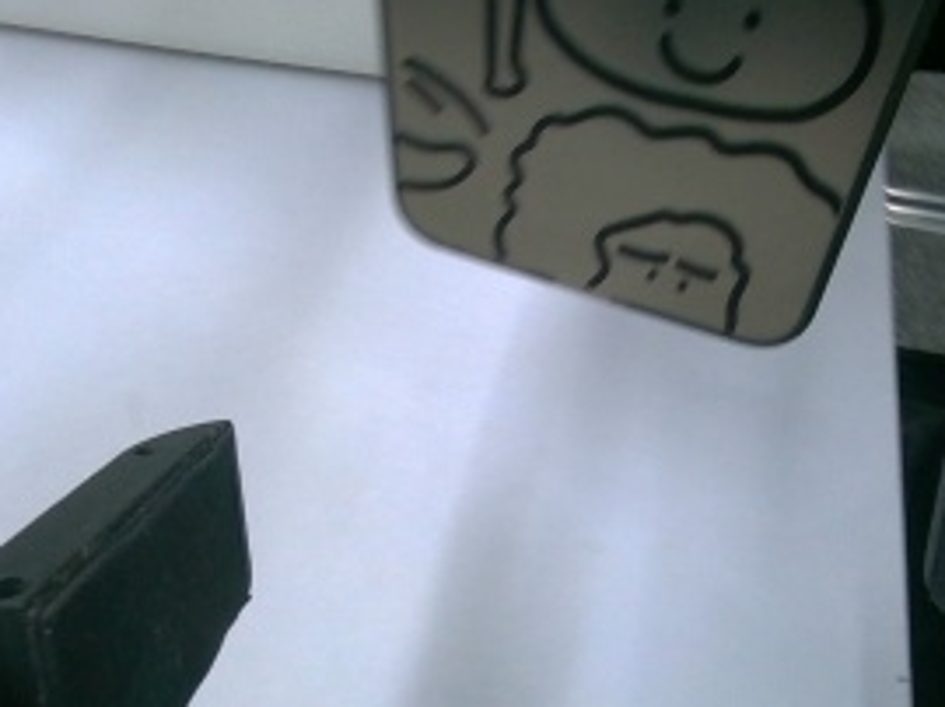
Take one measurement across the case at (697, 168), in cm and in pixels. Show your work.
Real size ≈ 7.8 cm
Opposite edges: (393, 168), (873, 168)
Apparent size = 873 − 393 = 480 px
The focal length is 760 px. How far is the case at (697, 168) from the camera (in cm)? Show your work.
Distance from the camera = focal length × real size / apparent size = 760 × 7.8 / 480 = 12.3 cm
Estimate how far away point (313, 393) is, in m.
0.201
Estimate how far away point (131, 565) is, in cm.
6.5
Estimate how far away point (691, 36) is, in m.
0.102
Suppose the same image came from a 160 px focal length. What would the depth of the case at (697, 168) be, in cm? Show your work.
Distance from the camera = focal length × real size / apparent size = 160 × 7.8 / 480 = 2.6 cm
